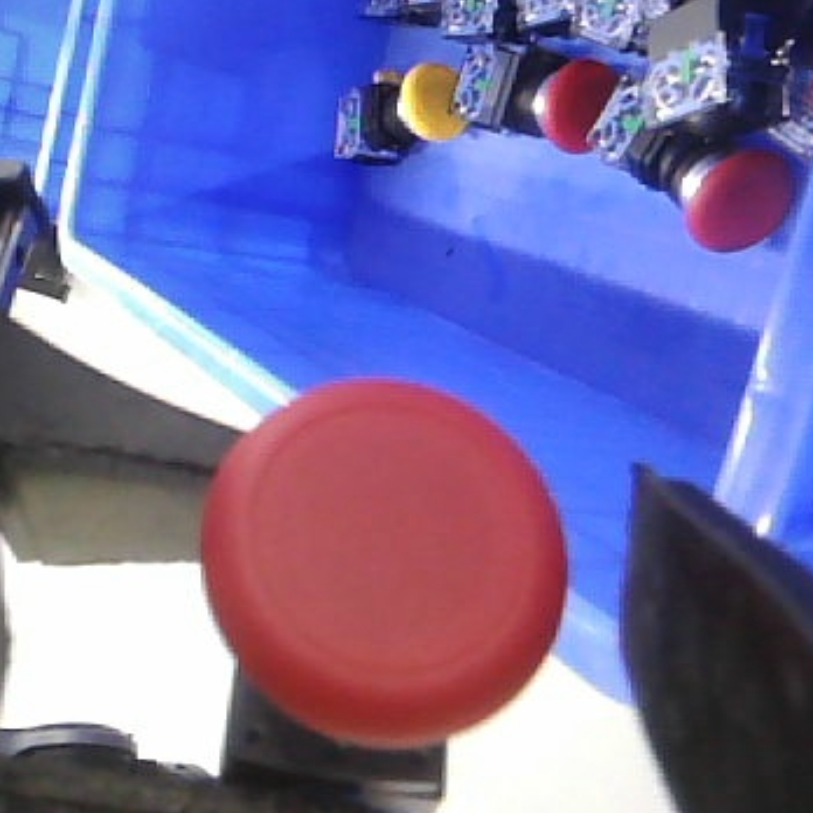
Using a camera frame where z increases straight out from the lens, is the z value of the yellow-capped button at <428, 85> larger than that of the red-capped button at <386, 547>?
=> yes
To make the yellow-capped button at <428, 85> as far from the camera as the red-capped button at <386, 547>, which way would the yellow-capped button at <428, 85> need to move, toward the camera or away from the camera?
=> toward the camera
